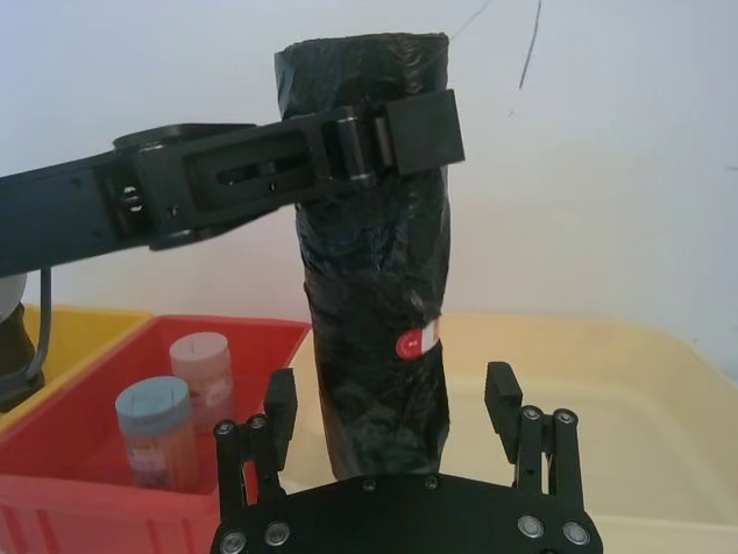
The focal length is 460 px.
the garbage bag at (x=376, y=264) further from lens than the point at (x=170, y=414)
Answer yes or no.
no

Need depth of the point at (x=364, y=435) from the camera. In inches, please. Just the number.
6.4

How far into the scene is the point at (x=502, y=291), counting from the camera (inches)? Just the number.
20.5

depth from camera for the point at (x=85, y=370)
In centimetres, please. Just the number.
39.1

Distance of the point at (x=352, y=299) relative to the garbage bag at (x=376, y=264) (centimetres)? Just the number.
1.5

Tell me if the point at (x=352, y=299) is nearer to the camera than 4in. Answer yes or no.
no

